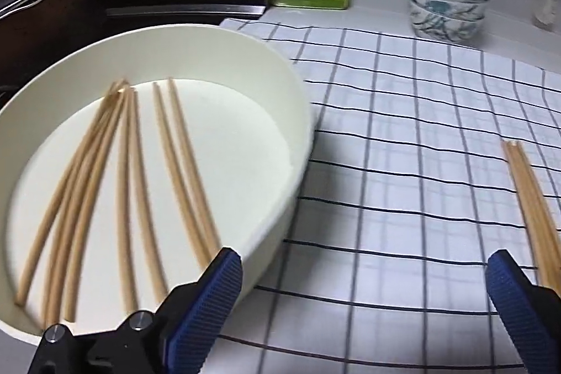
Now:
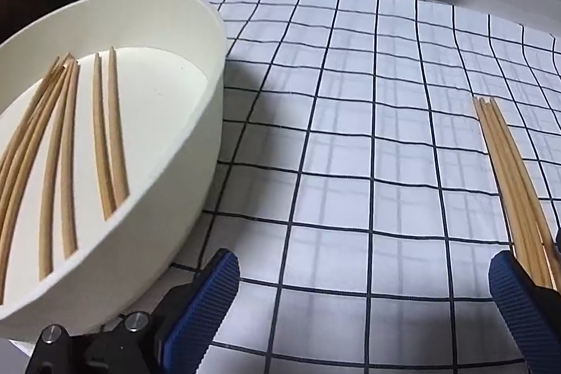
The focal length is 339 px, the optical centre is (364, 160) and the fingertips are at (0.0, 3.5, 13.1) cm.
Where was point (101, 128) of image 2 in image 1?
[173, 156]
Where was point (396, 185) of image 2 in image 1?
[442, 219]
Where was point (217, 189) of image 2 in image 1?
[290, 221]
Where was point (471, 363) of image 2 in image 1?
[507, 364]
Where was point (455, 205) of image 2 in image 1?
[491, 236]
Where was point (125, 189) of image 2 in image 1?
[209, 219]
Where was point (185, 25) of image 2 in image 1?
[249, 65]
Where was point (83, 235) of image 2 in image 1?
[168, 261]
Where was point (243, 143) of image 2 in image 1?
[308, 179]
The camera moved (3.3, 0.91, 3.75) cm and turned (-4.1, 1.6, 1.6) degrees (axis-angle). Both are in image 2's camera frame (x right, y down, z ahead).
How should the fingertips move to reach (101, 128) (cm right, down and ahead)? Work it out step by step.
Same point in image 1: (173, 156)
Lens distortion: too large to triangulate
Depth by eye ≈ 18.1 cm
Right of the camera ≈ -18.1 cm
Down from the camera ≈ -2.2 cm
From the fingertips = (right, down, depth) − fingertips = (-18.1, -2.2, 18.1) − (0.0, 3.5, 13.1) = (-18.1, -5.7, 5.0) cm
Between the fingers? no
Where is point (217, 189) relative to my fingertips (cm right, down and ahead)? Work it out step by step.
Same point in image 1: (290, 221)
Lens distortion: too large to triangulate
Depth by eye ≈ 19.8 cm
Right of the camera ≈ -9.3 cm
Down from the camera ≈ 1.8 cm
From the fingertips = (right, down, depth) − fingertips = (-9.3, 1.8, 19.8) − (0.0, 3.5, 13.1) = (-9.3, -1.7, 6.7) cm
Between the fingers? no
